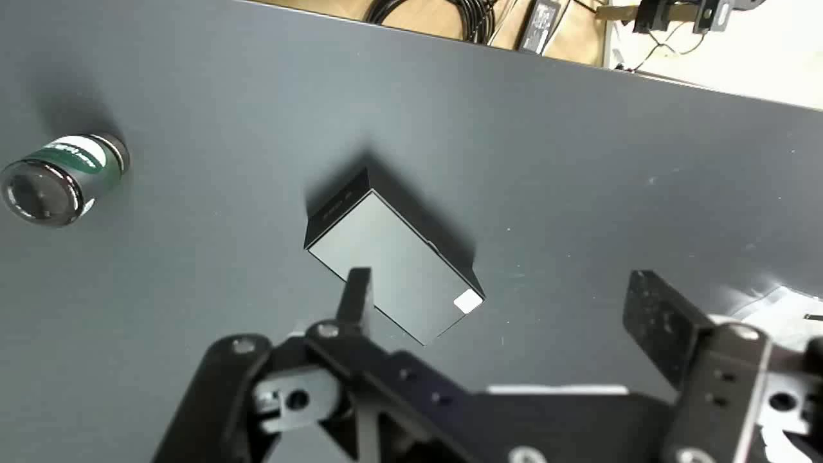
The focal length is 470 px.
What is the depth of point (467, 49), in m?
0.509
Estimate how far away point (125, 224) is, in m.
0.544
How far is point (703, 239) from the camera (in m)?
0.670
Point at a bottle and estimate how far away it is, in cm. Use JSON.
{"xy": [71, 173], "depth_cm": 40.8}
